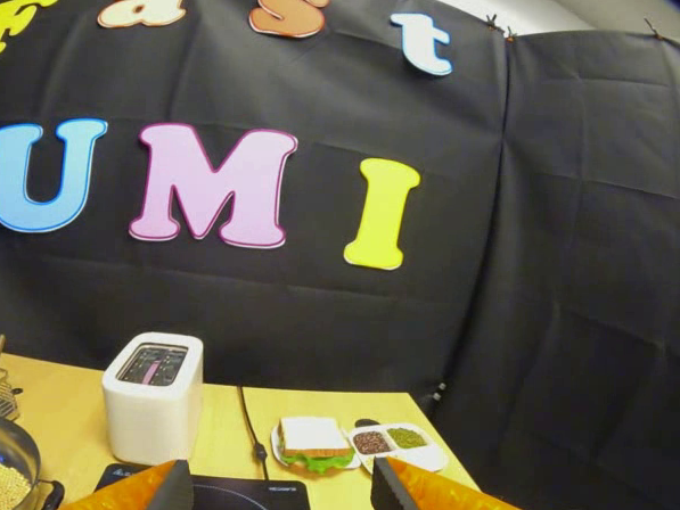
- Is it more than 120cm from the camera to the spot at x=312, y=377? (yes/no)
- no
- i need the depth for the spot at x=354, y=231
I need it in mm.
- 936mm
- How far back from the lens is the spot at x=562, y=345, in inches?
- 32.6in
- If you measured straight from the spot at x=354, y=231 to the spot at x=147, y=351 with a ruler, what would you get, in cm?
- 59.1cm
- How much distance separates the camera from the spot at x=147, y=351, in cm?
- 52.4cm
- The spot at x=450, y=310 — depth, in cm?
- 106.4cm
